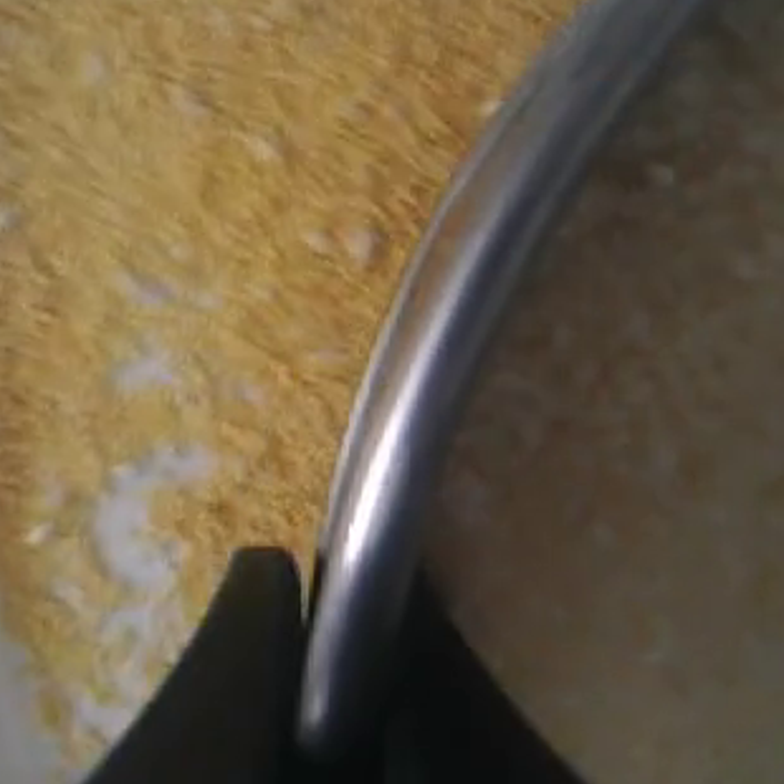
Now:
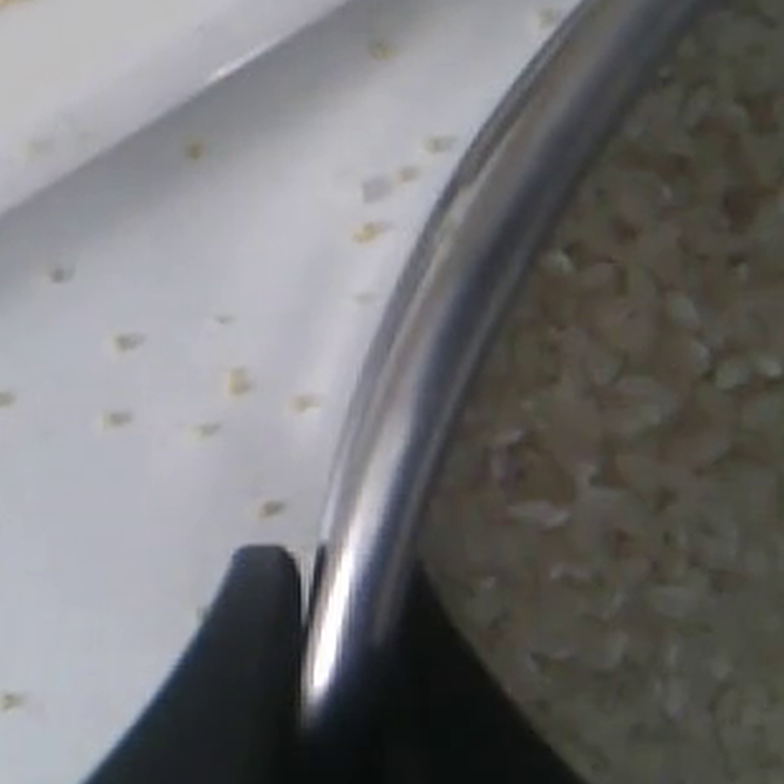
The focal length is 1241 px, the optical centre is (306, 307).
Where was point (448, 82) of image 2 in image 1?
out of view
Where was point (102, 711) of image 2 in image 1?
out of view
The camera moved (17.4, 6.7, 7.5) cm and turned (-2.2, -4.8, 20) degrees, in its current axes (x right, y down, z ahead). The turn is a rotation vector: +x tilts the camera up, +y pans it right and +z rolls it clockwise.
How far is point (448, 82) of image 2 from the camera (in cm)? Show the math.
Same point in image 1: out of view, so can't triangulate
Estimated depth ≈ 13.3 cm
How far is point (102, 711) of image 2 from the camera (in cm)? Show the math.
Same point in image 1: out of view, so can't triangulate
Estimated depth ≈ 13.7 cm
